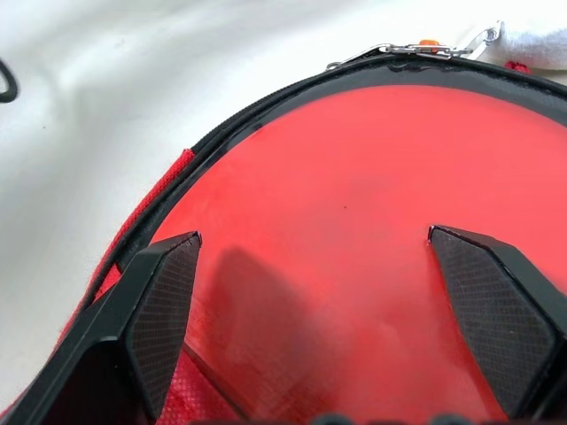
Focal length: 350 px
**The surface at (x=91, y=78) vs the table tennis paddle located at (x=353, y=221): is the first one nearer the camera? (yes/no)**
no

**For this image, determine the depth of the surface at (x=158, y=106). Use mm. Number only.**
199

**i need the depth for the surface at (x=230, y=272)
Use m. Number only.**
0.111

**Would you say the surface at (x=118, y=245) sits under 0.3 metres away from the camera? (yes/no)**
yes

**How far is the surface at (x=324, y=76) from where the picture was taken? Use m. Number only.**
0.159

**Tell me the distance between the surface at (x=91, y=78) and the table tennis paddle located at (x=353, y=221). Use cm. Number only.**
21.0

